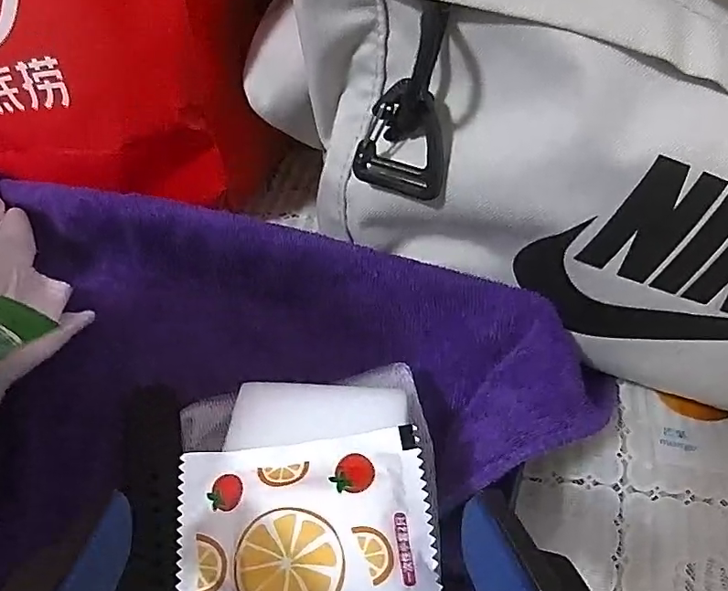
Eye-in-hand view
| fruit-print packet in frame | true |
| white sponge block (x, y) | (323, 410) |
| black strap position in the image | (158, 552) |
